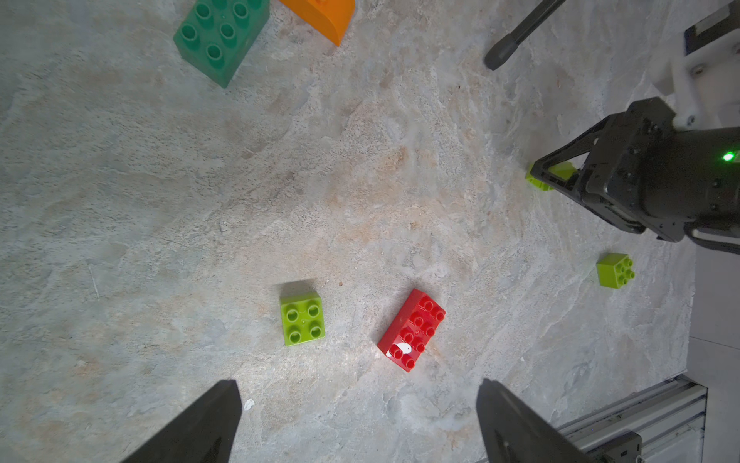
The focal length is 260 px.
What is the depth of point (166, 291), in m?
0.18
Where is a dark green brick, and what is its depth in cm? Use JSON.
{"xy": [220, 35], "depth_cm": 16.6}
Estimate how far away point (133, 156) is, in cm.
17.0
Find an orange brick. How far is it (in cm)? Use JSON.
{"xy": [320, 16], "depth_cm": 18.9}
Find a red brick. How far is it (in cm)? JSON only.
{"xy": [411, 328], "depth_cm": 23.0}
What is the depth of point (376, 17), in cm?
21.2
